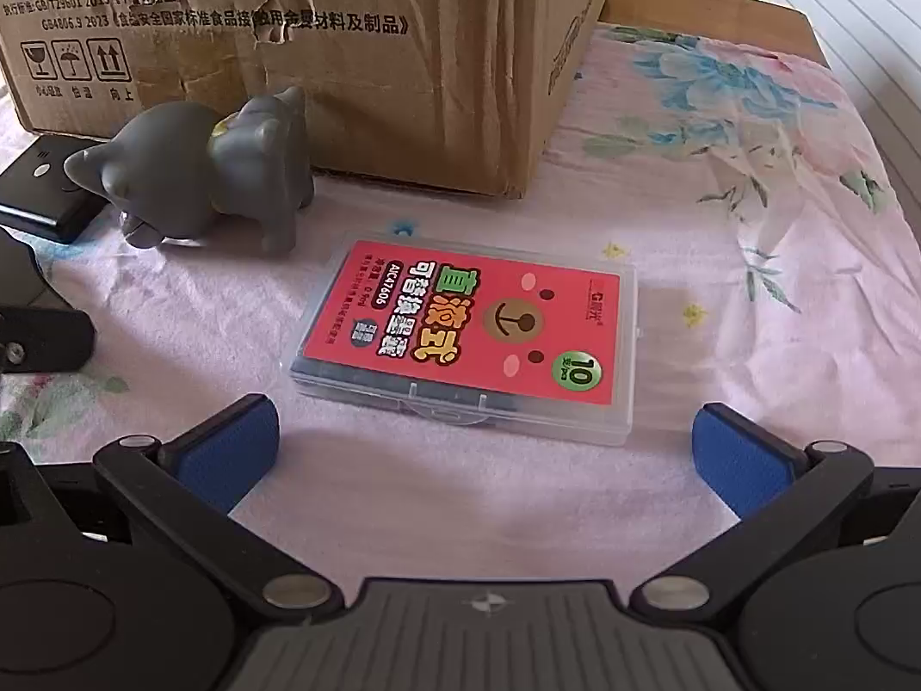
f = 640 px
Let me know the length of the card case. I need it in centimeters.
8.4 centimeters
